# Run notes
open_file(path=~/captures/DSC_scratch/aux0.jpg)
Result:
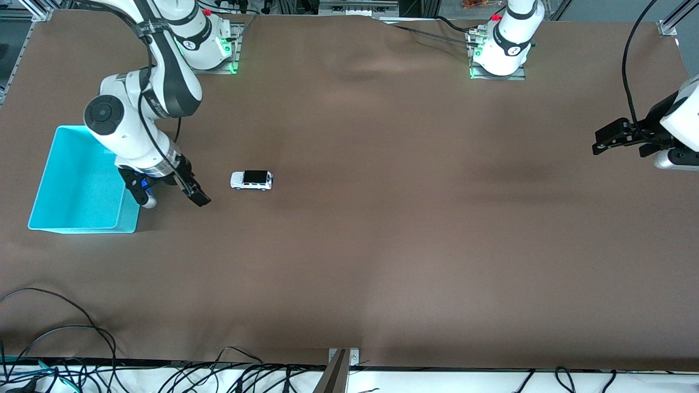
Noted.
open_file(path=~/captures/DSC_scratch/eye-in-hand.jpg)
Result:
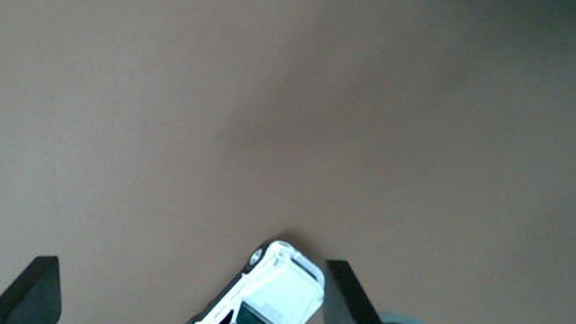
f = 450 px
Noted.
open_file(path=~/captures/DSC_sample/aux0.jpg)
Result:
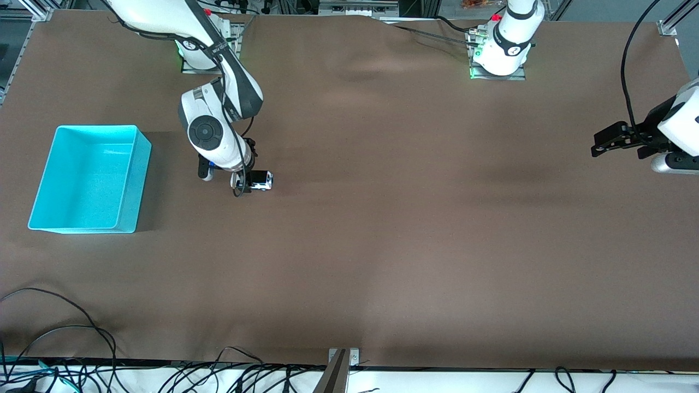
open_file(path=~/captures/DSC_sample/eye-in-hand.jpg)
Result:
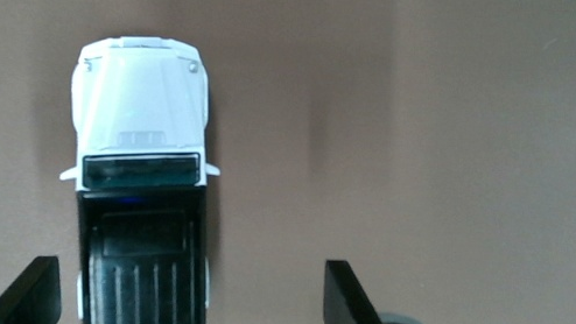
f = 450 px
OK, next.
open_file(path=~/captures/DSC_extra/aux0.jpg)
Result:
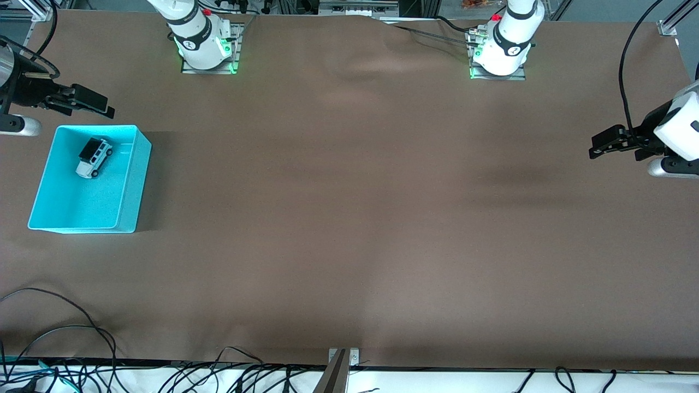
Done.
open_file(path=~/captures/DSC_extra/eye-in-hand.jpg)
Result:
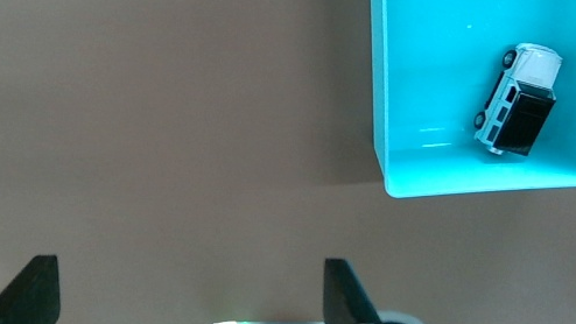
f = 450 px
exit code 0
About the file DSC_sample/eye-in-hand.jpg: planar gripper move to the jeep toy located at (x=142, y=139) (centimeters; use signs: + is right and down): -2.0, -4.6
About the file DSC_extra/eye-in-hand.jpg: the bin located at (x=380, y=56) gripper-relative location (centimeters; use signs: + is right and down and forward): 17.9, -7.4, 32.5
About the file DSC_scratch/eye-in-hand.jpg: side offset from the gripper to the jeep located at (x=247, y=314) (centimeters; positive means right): 2.6
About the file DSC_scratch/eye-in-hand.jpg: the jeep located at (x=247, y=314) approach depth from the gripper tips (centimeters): 11.3
